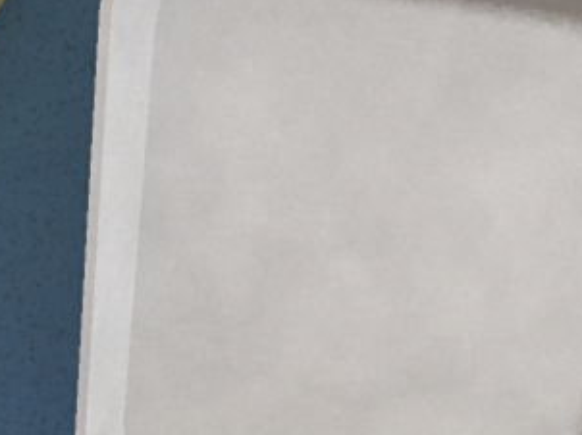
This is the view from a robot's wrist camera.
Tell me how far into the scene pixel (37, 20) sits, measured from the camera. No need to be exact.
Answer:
Approximately 27cm.
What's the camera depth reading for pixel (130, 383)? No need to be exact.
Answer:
Approximately 29cm.
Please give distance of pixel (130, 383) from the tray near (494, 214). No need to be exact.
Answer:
Approximately 17cm.
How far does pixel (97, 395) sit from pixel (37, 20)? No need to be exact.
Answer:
Approximately 15cm.
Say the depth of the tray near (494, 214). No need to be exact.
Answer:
Approximately 26cm.
